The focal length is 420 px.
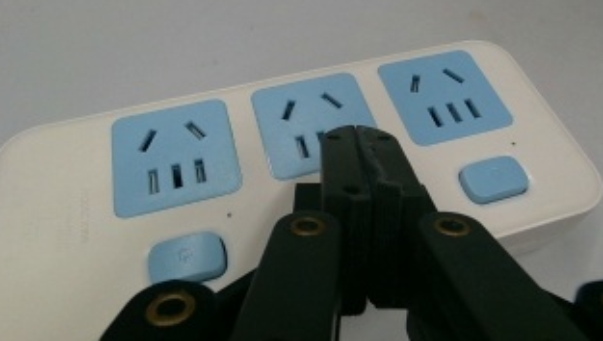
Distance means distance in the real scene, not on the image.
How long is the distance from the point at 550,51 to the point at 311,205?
6.18 inches

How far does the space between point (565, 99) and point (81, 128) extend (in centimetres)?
17.9

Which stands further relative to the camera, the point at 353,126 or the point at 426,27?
the point at 426,27

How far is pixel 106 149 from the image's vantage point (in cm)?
12.4

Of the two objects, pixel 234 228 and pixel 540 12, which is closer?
pixel 234 228

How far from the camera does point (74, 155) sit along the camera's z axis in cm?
12.3

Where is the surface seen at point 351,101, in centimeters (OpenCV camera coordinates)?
(1.6, -2.1, 12.8)

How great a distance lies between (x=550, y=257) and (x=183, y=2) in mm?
186

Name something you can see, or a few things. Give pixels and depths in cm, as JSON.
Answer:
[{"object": "strip", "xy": [52, 209], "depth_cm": 11.4}]

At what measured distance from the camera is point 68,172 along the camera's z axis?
120 mm

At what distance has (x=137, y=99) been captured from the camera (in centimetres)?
16.9

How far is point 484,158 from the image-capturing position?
0.12 metres

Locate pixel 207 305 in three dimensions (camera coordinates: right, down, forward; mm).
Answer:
(-14, 20, 62)

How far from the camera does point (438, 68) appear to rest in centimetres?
13.5

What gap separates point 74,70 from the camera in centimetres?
17.9

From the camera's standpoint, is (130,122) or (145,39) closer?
(130,122)

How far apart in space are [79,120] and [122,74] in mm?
53

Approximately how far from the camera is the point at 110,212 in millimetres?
113
